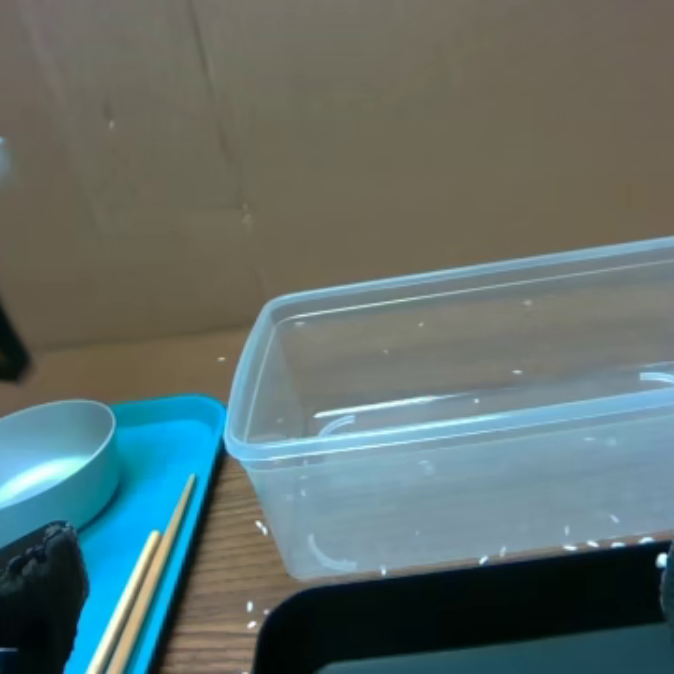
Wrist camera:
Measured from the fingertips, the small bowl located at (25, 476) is 44.0 cm away.
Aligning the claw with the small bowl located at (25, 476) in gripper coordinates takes 25.7 cm to the left and 21.0 cm down.
